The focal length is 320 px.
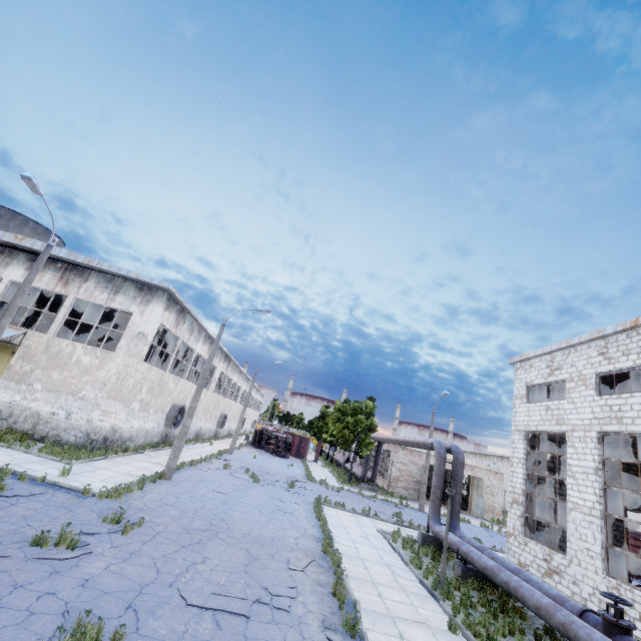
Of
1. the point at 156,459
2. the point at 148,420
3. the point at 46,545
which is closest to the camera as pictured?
the point at 46,545

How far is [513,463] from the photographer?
18.0m

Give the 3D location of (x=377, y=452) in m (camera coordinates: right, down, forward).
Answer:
(5.90, 13.74, 33.44)

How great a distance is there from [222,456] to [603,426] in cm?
2741

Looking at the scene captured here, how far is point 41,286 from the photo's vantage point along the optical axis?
64.1ft

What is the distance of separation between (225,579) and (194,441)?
95.9ft

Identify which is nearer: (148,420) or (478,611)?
(478,611)

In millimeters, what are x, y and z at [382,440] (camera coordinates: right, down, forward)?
(5588, 10859, 29078)

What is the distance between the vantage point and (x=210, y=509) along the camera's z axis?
528 inches

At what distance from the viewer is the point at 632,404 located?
12383mm

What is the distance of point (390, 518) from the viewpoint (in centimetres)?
2145

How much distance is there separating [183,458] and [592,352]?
2548 cm

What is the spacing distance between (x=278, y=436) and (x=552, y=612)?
36.4 meters

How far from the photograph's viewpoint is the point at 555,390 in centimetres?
1952

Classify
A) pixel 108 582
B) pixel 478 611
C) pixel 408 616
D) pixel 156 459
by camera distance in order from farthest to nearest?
pixel 156 459
pixel 478 611
pixel 408 616
pixel 108 582

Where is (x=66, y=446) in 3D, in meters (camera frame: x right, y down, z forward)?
(-12.93, 6.40, 16.33)

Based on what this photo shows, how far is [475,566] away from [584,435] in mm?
7398

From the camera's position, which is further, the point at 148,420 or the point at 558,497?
the point at 148,420

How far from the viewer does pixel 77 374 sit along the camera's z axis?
1811 cm

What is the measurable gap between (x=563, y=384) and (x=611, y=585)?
10.9 m

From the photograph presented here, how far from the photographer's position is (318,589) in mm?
8977

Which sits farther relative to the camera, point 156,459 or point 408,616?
point 156,459

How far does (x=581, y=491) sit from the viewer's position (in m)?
13.5
